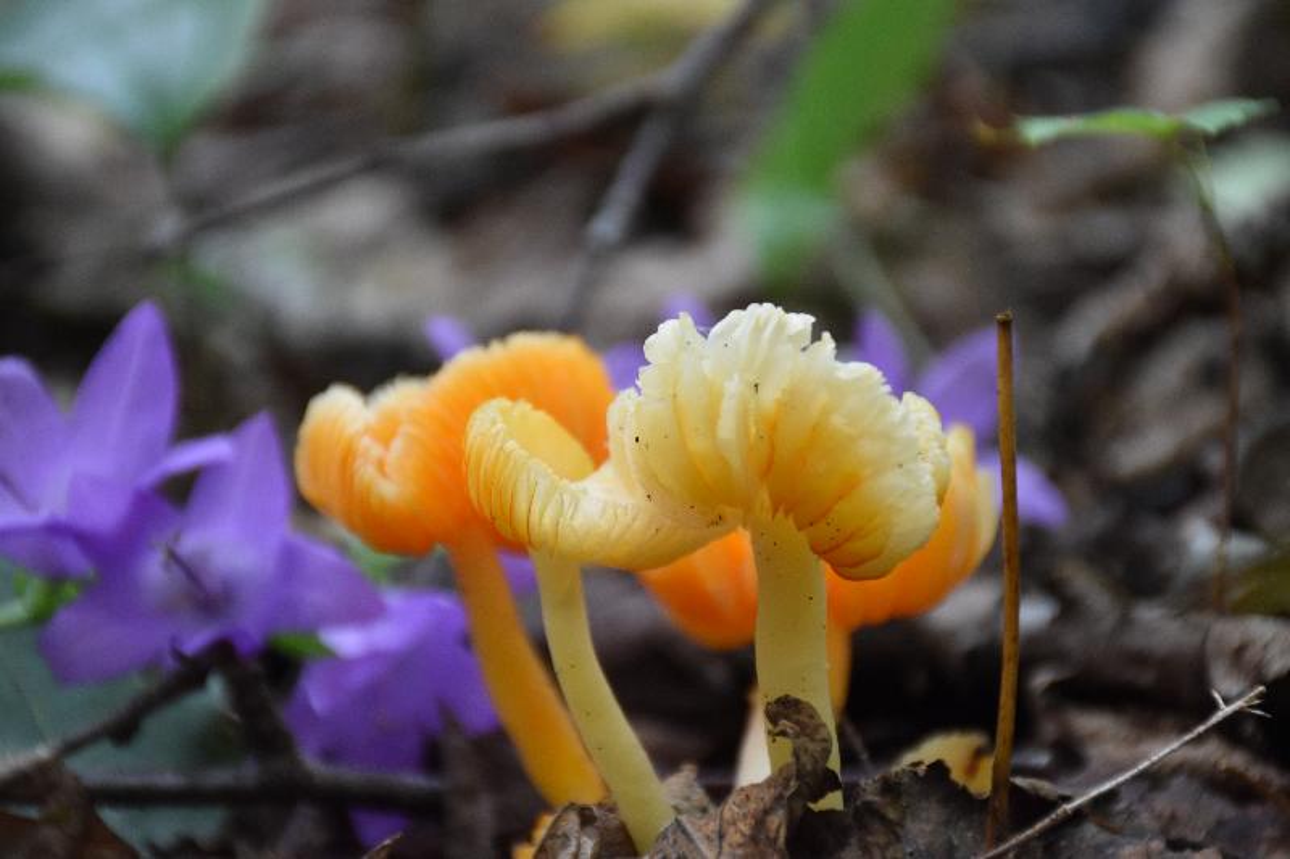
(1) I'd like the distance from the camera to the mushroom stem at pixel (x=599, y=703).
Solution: Relative to the camera, the mushroom stem at pixel (x=599, y=703) sits at a depth of 188mm.
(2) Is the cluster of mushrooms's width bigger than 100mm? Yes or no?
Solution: No.
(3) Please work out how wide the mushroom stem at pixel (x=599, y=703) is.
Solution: The physical width of the mushroom stem at pixel (x=599, y=703) comes out to 4mm.
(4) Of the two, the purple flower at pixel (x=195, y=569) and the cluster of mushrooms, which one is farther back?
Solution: Of the purple flower at pixel (x=195, y=569) and the cluster of mushrooms, the one farther from the camera is the purple flower.
